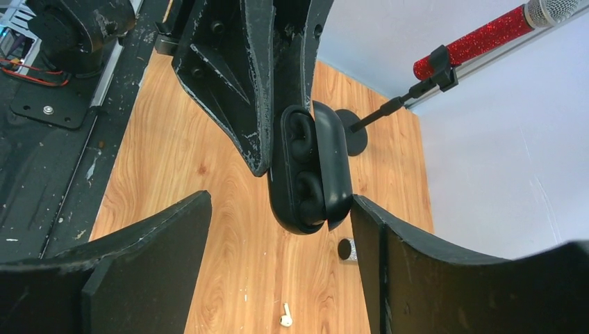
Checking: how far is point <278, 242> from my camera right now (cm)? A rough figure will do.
49 centimeters.

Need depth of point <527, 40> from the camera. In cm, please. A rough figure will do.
66 centimeters.

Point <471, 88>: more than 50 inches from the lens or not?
No.

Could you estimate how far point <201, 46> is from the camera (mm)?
163 millimeters.

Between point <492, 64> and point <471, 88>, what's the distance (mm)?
68 millimeters.

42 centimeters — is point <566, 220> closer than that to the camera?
No.

